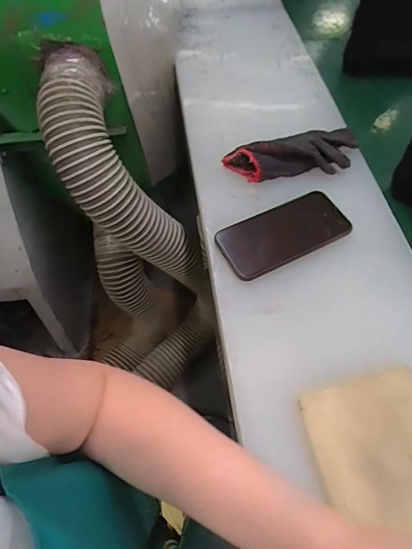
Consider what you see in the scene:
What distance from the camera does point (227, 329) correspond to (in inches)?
16.19

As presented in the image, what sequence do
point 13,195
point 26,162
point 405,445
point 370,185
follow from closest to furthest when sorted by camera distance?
point 405,445 < point 370,185 < point 26,162 < point 13,195

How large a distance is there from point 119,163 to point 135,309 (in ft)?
1.617

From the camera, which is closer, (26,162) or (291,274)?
(291,274)

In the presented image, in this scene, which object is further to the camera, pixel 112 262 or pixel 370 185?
pixel 112 262

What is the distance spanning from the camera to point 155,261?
881 millimetres

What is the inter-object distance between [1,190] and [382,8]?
0.812 meters

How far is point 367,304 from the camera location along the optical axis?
42.6 cm

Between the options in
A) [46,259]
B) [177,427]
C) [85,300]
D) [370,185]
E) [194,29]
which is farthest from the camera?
[85,300]

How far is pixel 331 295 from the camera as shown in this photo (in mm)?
430

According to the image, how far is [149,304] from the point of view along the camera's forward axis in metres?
1.071

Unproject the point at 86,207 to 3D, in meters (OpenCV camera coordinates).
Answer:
(-0.216, -0.120, 0.701)

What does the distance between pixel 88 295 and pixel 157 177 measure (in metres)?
0.677

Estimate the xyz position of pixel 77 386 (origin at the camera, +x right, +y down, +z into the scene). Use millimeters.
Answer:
(-102, 89, 308)

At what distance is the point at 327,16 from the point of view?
3.028 feet

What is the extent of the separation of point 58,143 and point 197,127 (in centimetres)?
22.9

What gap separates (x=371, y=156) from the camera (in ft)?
2.089

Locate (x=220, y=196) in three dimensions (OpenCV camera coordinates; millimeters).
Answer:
(19, -104, 515)

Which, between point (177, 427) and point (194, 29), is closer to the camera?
point (177, 427)

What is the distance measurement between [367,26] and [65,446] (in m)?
0.823

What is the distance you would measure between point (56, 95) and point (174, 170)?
0.377m

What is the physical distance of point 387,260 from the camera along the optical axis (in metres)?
0.453

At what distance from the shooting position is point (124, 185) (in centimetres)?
69.2
